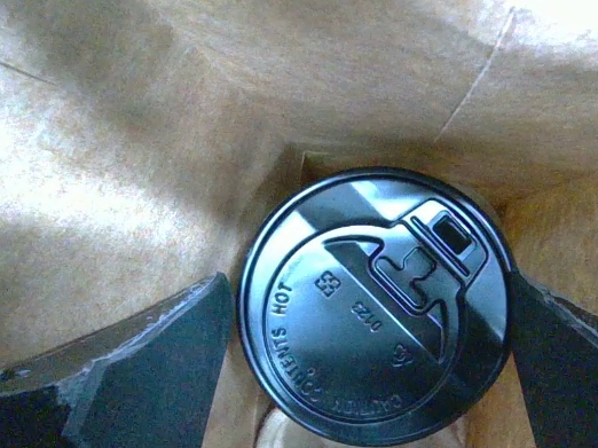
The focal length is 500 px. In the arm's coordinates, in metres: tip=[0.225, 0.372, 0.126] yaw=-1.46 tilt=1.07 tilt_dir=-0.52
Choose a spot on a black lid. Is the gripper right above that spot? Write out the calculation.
Black lid: at (376, 280)
Going straight down, the gripper lands at: (366, 285)
Gap right in the picture ≈ -0.008 m, after correcting for the viewing angle (in raw pixels, the point is right of the landing spot)
Gap up in the picture ≈ 0.004 m
Picture right, in the arm's axes = (cos(yaw), sin(yaw)) = (cos(-1.46), sin(-1.46)) = (0.111, -0.994)
Picture up, in the arm's axes = (-sin(yaw), cos(yaw)) = (0.994, 0.111)
Move = gap right · picture right + gap up · picture up = -0.008 · (0.111, -0.994) + 0.004 · (0.994, 0.111) = (0.003, 0.008) m
Goal = tip + move = (0.225, 0.372) + (0.003, 0.008) = (0.228, 0.380) m
Distance to move = √(0.003² + 0.008²) = 0.009 m
Lined up (within 0.02 m)? 0.009 < 0.02, so yes
